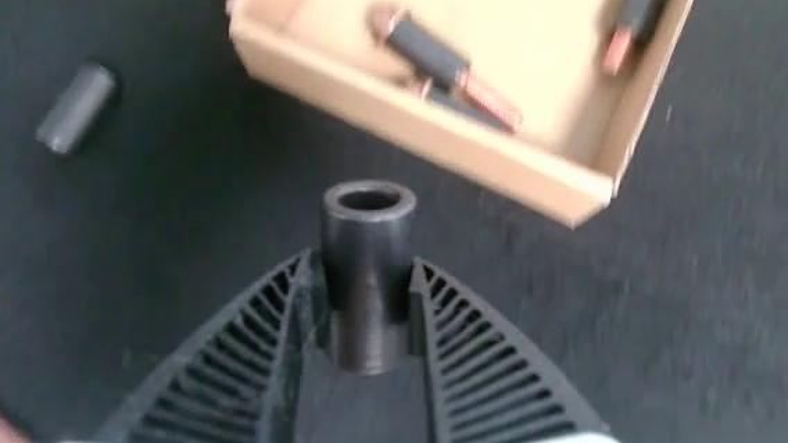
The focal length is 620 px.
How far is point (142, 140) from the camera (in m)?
0.256
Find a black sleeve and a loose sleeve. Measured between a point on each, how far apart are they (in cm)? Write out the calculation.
Black sleeve: at (368, 274), depth ≈ 12.2 cm
Loose sleeve: at (76, 106), depth ≈ 24.9 cm
Offset in the image plane ≈ 13.1 cm
Depth offset = 24.9 - 12.2 = 12.7 cm
Straight-line distance = √(offset in the image plane² + depth offset²) = √(13.1² + 12.7²) = 18.2 cm
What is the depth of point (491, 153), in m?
0.232
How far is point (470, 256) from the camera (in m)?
0.249
